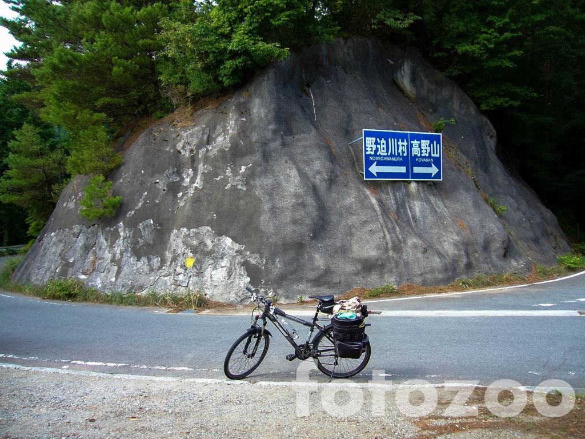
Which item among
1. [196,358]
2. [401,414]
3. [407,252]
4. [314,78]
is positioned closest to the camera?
[401,414]

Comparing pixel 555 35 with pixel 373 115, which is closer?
pixel 373 115

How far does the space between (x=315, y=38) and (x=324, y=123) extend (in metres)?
3.18

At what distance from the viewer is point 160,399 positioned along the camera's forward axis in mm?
5242

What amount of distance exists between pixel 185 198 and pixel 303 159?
4153mm

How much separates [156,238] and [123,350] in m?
7.55

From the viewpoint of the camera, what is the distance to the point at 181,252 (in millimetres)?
14273

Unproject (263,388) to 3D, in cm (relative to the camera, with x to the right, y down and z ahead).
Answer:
(-34, 199, 555)

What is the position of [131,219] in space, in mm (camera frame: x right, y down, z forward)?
(-5338, 9, 15711)

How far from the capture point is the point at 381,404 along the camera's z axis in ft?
16.2

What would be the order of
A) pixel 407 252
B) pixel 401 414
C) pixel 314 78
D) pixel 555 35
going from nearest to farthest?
1. pixel 401 414
2. pixel 407 252
3. pixel 314 78
4. pixel 555 35

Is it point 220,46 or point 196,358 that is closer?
point 196,358

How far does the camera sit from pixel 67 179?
2320cm

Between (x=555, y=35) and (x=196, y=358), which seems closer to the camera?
(x=196, y=358)

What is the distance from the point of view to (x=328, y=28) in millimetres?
17828

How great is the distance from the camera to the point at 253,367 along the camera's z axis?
19.8 ft

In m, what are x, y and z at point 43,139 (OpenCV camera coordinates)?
(-17.89, -5.77, 34.03)

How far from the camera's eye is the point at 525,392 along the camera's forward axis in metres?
5.25

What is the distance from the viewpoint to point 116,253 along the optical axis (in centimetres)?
1523

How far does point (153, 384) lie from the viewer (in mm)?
5801

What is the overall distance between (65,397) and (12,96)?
22.6m

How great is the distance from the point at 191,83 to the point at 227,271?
286 inches

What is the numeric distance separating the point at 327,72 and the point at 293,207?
285 inches
